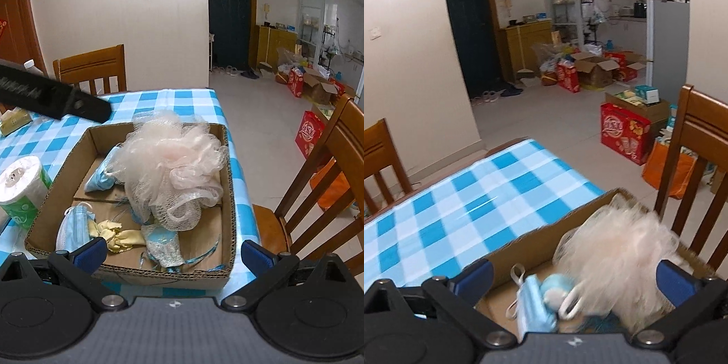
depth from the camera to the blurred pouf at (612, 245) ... 25 cm
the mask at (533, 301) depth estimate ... 28 cm
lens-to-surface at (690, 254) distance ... 28 cm
